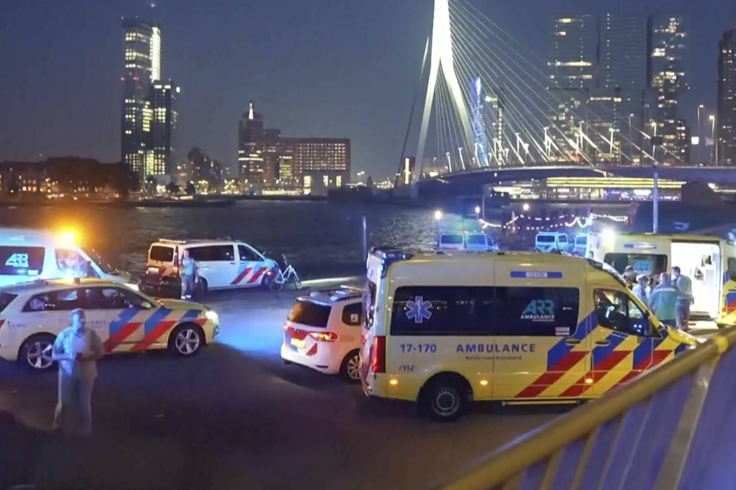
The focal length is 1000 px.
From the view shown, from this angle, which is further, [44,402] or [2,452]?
[44,402]

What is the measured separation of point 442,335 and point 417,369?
0.49 meters

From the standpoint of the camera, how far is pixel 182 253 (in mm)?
26934

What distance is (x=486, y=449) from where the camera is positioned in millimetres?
10576

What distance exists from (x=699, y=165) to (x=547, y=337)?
7078 cm

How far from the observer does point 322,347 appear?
14029mm

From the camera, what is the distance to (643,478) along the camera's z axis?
3972mm

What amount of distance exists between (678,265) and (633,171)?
53.3 meters

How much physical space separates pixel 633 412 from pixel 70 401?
303 inches

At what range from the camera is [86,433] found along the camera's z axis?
10103mm

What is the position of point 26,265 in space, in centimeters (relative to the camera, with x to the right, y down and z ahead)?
(-730, 43, 2114)

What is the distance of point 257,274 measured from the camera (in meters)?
28.3

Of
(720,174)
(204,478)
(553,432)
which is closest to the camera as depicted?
(553,432)

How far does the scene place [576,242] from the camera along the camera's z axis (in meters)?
37.4

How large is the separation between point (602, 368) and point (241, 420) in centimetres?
441

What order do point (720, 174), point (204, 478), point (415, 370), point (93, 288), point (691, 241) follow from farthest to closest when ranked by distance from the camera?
1. point (720, 174)
2. point (691, 241)
3. point (93, 288)
4. point (415, 370)
5. point (204, 478)

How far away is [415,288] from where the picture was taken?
11759 mm

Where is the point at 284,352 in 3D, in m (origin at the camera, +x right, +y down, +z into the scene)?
(-1.24, 1.59, 14.73)

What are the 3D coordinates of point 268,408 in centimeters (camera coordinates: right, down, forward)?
(-126, 207, 1263)

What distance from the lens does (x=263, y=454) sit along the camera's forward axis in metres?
10.1

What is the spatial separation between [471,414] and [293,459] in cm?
302

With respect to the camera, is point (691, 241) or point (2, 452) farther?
point (691, 241)

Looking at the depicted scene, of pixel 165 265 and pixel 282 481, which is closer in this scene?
pixel 282 481
